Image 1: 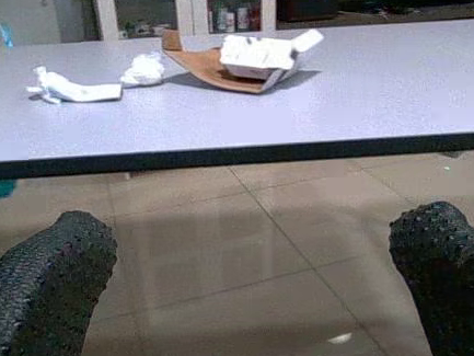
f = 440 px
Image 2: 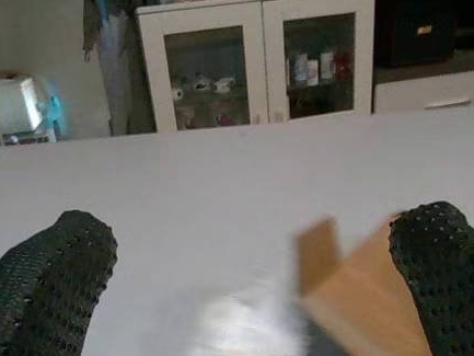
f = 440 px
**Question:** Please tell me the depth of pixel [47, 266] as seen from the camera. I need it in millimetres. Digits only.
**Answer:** 70

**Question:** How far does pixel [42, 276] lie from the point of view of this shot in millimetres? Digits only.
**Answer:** 68

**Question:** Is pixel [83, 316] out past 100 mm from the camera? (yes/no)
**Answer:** no

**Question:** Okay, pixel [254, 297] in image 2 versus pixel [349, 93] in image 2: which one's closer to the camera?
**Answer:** pixel [254, 297] in image 2

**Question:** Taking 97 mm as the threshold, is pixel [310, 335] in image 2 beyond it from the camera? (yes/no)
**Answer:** yes

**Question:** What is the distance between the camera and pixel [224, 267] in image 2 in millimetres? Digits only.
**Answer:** 289

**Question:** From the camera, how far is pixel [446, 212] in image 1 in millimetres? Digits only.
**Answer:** 92

